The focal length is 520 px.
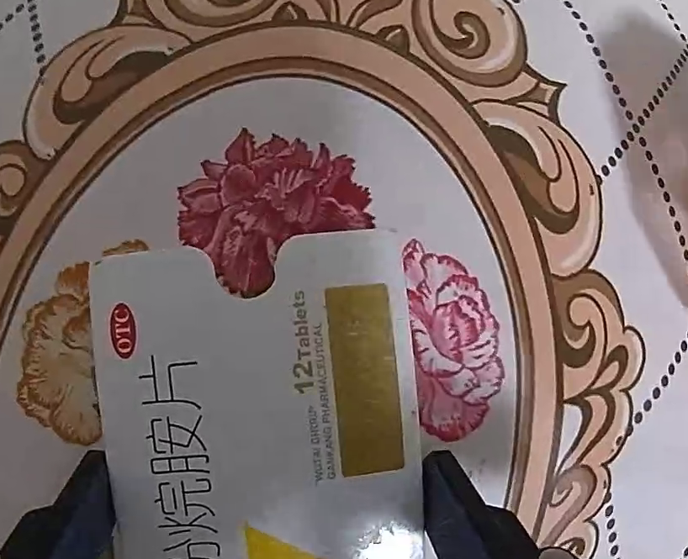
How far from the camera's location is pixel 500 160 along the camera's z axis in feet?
0.43

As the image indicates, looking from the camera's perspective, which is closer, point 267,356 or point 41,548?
point 41,548

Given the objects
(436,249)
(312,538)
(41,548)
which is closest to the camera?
(41,548)

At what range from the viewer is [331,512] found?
106mm

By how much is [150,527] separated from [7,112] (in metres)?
0.12

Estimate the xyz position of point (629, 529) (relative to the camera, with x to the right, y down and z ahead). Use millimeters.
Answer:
(87, 69, 121)

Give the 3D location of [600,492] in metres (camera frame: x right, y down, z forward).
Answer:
(0.073, 0.056, 0.122)

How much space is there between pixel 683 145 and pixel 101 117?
17.9 centimetres

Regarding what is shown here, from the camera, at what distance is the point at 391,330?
0.370 feet

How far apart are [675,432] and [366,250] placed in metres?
0.11

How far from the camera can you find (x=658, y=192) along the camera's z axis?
138 mm

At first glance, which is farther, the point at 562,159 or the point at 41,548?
the point at 562,159

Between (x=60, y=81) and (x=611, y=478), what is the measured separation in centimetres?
18.9

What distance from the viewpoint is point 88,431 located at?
0.11 m

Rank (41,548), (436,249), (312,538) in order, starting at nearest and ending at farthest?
1. (41,548)
2. (312,538)
3. (436,249)

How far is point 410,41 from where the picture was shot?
136mm

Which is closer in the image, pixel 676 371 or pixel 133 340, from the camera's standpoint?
pixel 133 340

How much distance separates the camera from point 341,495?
0.350 ft

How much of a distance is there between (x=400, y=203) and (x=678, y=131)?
107 millimetres

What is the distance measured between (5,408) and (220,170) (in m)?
0.08

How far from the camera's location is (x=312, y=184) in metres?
0.12

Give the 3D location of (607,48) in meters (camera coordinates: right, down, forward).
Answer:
(0.090, -0.077, 0.145)

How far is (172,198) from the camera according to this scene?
4.75 inches
